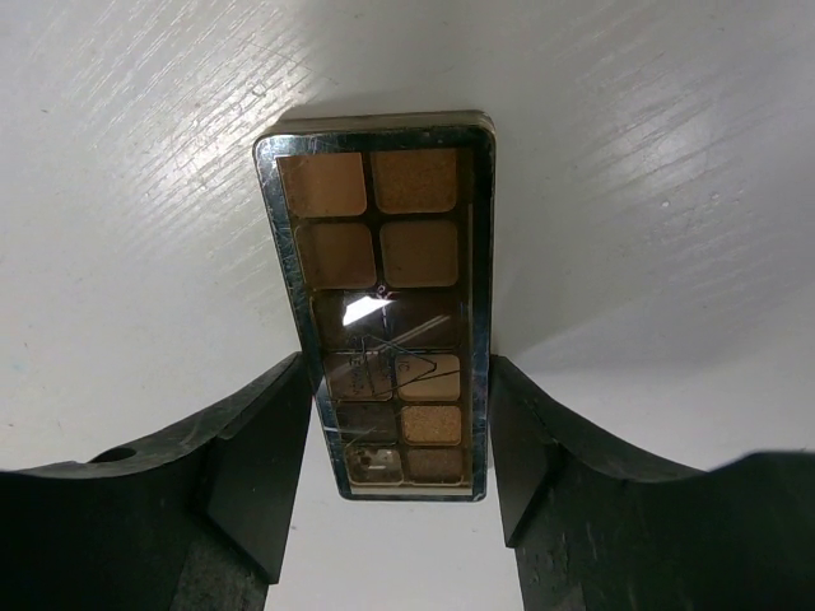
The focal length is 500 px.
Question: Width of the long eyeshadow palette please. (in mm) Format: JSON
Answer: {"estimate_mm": 50}

